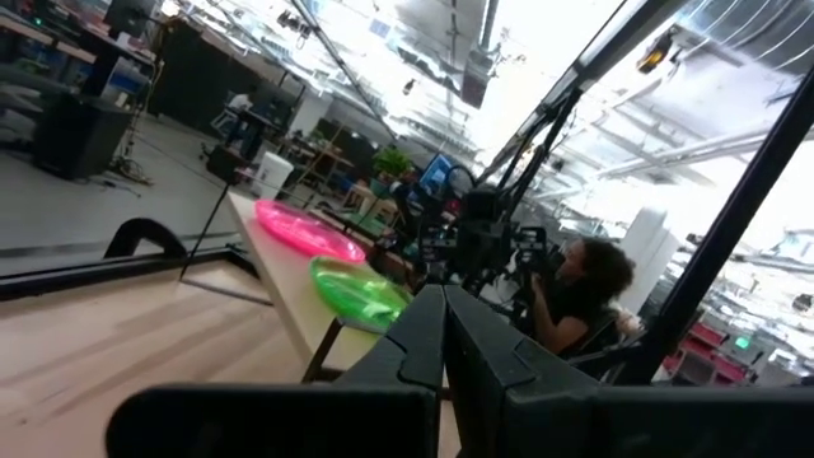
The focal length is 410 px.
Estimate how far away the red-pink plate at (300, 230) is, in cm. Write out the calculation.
True size: about 15.3 cm
Opposite edges: (255, 206), (360, 262)
Size in pixels = sqrt((360 - 255)^2 + (262 - 206)^2) = 119 px
Distance = focal length * true size / size in pixels = 410 * 15.3 / 119 = 52.7 cm
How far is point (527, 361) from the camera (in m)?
0.065
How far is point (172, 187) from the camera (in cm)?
407.8
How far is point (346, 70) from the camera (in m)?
5.468
